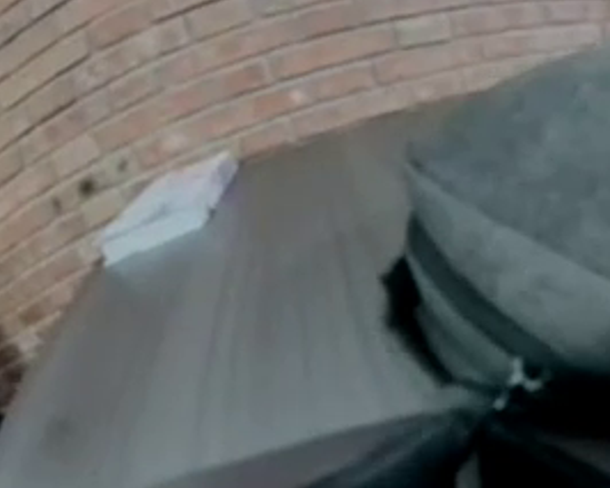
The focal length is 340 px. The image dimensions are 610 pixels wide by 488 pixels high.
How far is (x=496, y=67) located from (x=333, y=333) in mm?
694

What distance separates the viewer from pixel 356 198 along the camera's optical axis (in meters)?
0.369

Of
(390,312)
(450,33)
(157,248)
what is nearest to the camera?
(390,312)

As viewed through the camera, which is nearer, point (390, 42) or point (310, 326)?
point (310, 326)

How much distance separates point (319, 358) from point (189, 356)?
110 millimetres

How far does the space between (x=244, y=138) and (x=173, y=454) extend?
1.912ft

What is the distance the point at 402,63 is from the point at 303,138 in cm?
24.2

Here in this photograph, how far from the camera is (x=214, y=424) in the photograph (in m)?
0.197

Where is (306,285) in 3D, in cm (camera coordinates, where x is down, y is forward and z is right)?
(3.1, 27.2, 0.0)

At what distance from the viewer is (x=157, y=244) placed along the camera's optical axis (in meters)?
0.494

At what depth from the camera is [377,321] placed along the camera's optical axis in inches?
8.14

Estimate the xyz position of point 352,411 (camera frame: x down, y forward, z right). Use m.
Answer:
(0.083, 0.164, 0.019)

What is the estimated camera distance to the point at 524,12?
0.547 meters

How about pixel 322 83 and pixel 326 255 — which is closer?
pixel 326 255

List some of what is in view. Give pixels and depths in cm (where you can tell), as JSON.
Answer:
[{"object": "brick wall", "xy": [184, 44], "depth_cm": 60.5}, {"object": "zipper slider", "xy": [514, 383]}]

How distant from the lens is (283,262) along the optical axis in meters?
0.317

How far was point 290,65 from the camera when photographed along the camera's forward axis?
62.3 cm

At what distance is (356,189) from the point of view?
39.2 centimetres
